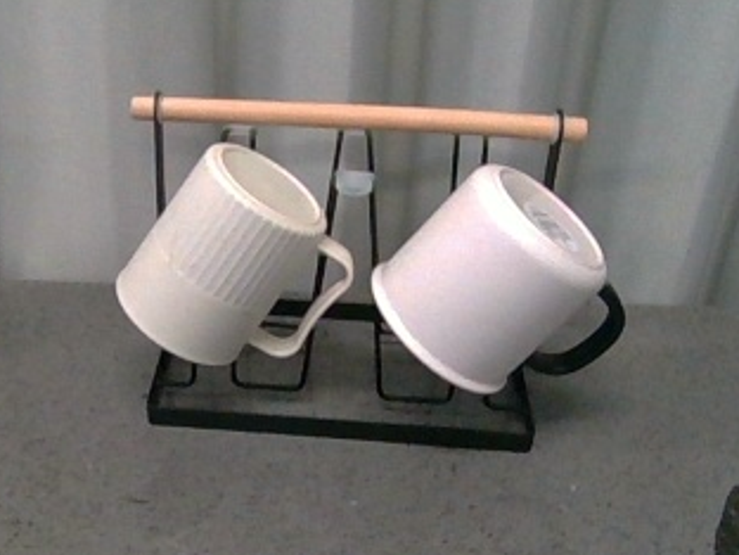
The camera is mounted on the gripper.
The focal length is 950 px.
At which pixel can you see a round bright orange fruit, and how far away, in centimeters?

round bright orange fruit not visible

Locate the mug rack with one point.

(342, 406)

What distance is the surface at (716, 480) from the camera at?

55.1 centimeters

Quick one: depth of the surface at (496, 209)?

47.1 centimeters

